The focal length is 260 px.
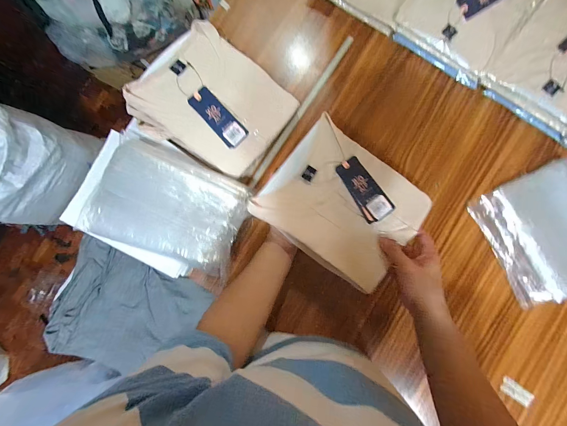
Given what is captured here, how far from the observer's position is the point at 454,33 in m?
0.501

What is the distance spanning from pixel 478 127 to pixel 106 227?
76.3cm

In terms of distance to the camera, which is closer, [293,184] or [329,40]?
[293,184]

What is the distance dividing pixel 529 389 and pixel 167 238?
752mm

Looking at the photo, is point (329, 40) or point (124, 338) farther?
point (124, 338)

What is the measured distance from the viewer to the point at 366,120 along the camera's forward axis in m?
0.553

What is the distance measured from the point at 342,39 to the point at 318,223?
419 millimetres

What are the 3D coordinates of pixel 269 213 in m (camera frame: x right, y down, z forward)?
(-0.025, 0.001, 0.444)

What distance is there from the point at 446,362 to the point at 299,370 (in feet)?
0.692

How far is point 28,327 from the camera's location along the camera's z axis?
4.158 feet

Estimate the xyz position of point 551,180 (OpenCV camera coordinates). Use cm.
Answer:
(52.6, -6.4, 50.5)

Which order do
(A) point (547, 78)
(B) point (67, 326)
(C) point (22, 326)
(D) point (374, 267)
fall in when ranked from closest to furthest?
(D) point (374, 267) → (A) point (547, 78) → (B) point (67, 326) → (C) point (22, 326)

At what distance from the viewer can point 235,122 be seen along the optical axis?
1.617ft

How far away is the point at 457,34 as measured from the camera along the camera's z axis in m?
0.501

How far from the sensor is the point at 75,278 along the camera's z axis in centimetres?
75.3

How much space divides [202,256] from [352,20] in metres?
0.588

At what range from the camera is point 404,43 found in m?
0.548

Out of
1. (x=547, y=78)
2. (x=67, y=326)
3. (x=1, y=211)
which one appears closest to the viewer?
(x=547, y=78)

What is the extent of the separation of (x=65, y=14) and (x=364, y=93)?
111.2cm

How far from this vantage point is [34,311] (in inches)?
50.54

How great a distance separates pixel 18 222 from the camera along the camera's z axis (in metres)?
1.038

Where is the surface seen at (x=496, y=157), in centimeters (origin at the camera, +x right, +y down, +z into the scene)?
(44.4, -11.6, 53.8)
